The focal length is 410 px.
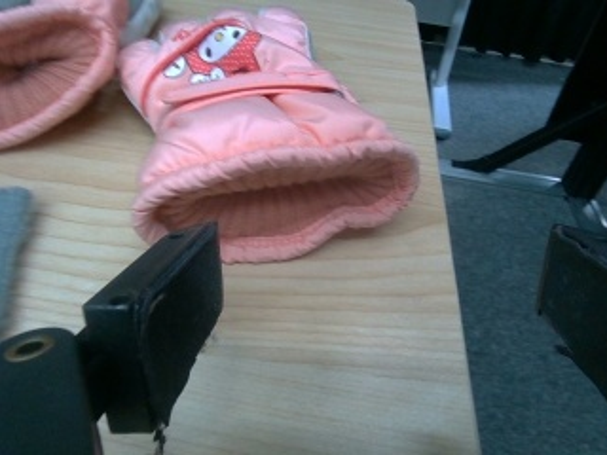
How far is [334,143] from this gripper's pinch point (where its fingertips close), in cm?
4.0

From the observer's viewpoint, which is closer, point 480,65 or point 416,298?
point 416,298

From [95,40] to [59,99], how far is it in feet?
0.10

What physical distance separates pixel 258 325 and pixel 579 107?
4.288ft

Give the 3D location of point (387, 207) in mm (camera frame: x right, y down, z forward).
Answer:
(33, -8, 159)

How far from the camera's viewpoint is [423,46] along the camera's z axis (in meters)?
1.95

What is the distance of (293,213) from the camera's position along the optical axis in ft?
0.51

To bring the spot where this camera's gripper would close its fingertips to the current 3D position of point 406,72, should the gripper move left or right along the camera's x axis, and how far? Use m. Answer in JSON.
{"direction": "right", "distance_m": 0.057}

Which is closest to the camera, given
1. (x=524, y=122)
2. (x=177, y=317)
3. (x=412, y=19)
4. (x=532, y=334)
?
(x=177, y=317)

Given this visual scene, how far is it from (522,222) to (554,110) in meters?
0.38

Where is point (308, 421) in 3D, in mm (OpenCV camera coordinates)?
(2, 55, 117)

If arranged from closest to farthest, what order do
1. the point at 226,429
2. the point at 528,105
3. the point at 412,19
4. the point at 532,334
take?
the point at 226,429
the point at 412,19
the point at 532,334
the point at 528,105

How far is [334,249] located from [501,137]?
4.758 ft

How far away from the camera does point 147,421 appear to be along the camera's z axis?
0.228 ft

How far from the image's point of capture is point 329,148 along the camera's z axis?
0.421ft

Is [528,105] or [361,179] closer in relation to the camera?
[361,179]

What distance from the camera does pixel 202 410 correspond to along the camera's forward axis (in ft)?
0.39

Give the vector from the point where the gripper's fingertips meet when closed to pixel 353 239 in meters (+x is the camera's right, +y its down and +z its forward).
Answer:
(0.003, -0.001, 0.059)

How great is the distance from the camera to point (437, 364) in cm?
13.1

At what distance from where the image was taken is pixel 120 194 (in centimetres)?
18.3

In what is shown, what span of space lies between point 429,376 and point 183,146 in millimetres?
106

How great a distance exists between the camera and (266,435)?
11.5cm

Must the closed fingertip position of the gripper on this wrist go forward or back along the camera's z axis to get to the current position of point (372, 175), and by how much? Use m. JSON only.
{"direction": "forward", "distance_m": 0.039}

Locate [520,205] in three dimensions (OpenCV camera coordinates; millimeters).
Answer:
(629, -63, 1142)

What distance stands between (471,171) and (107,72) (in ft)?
3.91

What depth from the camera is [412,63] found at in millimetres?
308

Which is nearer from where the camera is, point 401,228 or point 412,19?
point 401,228
